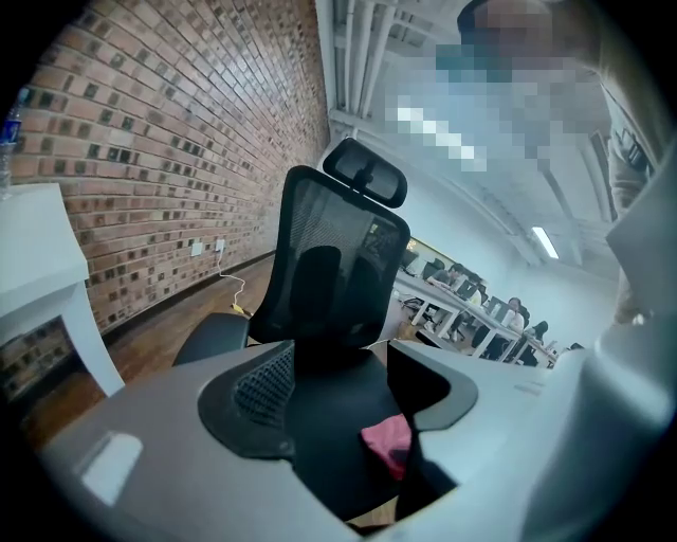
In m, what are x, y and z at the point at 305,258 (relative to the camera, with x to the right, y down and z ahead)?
(-0.101, -0.025, 0.457)

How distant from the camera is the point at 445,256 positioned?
10.027 feet

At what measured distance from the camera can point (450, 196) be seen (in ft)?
8.482

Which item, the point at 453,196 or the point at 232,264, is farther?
the point at 453,196

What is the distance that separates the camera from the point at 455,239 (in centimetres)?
289.0

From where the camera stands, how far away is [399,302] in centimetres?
307.8

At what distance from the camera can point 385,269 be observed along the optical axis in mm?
587

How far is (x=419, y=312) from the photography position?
228.5cm

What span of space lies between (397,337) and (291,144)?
253.0 cm

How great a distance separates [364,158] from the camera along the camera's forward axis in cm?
51.2

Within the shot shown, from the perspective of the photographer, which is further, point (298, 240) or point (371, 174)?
point (371, 174)

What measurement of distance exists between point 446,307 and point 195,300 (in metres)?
1.866

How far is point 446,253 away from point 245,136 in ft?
12.154

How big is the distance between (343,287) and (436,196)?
10.261 feet

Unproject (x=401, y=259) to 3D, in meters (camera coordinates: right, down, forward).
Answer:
(0.247, -0.031, 0.620)

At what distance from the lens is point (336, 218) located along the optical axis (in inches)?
19.95

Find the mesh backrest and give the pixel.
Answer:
(339,265)

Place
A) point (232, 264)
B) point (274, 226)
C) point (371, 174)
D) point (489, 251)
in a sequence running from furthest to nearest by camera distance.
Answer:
point (489, 251) > point (274, 226) > point (232, 264) > point (371, 174)
